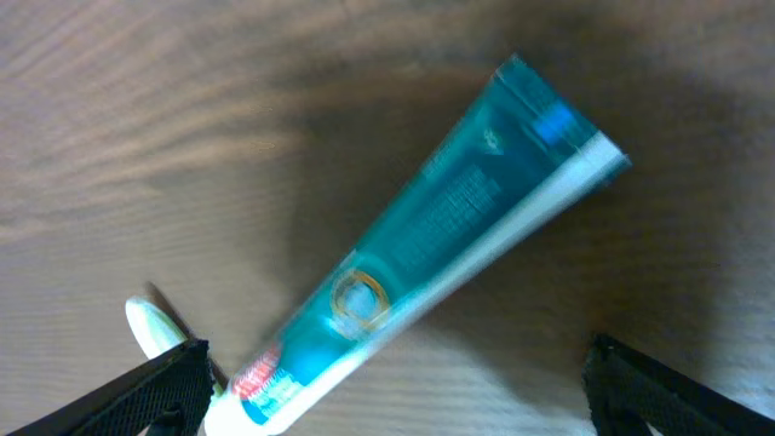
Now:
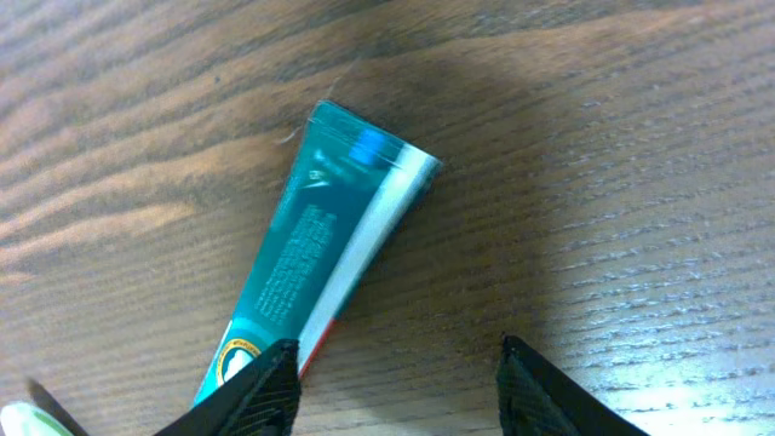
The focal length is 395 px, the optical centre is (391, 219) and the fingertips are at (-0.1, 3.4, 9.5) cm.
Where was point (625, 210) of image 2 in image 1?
out of view
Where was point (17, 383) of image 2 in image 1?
[133, 280]
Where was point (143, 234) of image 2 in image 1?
[261, 160]
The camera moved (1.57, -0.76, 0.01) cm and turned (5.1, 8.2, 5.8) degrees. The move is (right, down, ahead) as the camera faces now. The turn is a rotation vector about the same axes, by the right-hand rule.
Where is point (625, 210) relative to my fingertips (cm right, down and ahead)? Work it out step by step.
Match in image 1: out of view, so can't triangulate
Estimated depth ≈ 8.6 cm
Right of the camera = (x - centre x) * depth / focal length = (625 - 391) * 8.6 / 395 = 5.1 cm
Down from the camera = (y - centre y) * depth / focal length = (210 - 219) * 8.6 / 395 = -0.2 cm
From the fingertips = (right, down, depth) - fingertips = (5.1, -0.2, 8.6) - (-0.1, 3.4, 9.5) = (5.2, -3.6, -0.9) cm
Between the fingers? no
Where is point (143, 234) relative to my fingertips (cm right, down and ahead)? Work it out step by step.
Match in image 1: (261, 160)
Lens distortion: small
Without the rotation = (261, 160) rotated by (-5.1, -8.2, -5.8) degrees = (192, 210)
Disparity in x = 192 - 143 = 49 px
Pixels from centre = 192 - 391 = -199 px
Depth = (focal length * move right - pixels from centre * move ahead) / disparity = (395 * 1.57 - (-199) * 0.01) / 49 = (620.15 - (-1.99)) / 49 = 622.14 / 49 = 12.7 cm
Right of the camera = (x - centre x) * depth / focal length = (143 - 391) * 12.7 / 395 = -8.0 cm
Down from the camera = (y - centre y) * depth / focal length = (234 - 219) * 12.7 / 395 = 0.5 cm
From the fingertips = (right, down, depth) - fingertips = (-8.0, 0.5, 12.7) - (-0.1, 3.4, 9.5) = (-7.9, -2.9, 3.2) cm
Between the fingers? no
